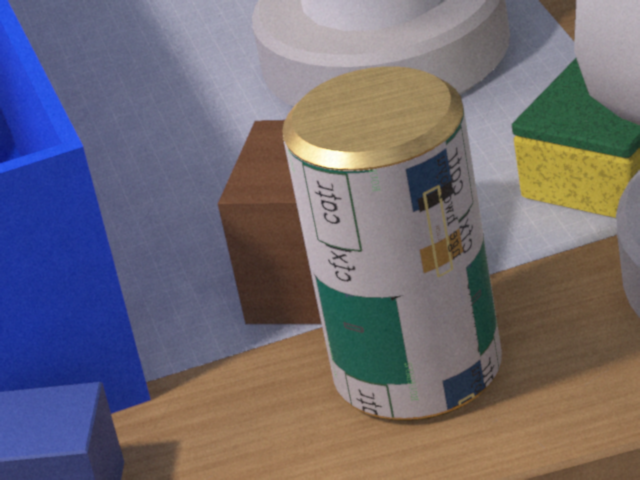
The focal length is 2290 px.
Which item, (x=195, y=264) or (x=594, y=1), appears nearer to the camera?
(x=594, y=1)

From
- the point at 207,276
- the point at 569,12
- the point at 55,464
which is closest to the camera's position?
the point at 55,464

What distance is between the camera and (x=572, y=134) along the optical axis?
942 mm

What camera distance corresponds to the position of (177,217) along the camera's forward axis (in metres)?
1.012

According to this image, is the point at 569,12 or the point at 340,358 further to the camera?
the point at 569,12

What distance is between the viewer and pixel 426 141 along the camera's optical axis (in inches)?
31.59

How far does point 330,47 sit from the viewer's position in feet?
3.420

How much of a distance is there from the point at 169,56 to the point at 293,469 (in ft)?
1.101

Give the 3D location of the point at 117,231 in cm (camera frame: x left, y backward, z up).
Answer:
(8.9, -101.0, 0.4)

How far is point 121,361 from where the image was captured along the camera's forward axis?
891mm

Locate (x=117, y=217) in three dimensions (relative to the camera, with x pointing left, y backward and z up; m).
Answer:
(0.090, -1.020, 0.010)

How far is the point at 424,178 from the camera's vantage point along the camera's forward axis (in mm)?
806

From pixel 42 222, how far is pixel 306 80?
23.2cm

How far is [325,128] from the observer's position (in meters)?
0.817

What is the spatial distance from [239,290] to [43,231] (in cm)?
10.6

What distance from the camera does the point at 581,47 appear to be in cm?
85.4

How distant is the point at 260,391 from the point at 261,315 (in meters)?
0.044
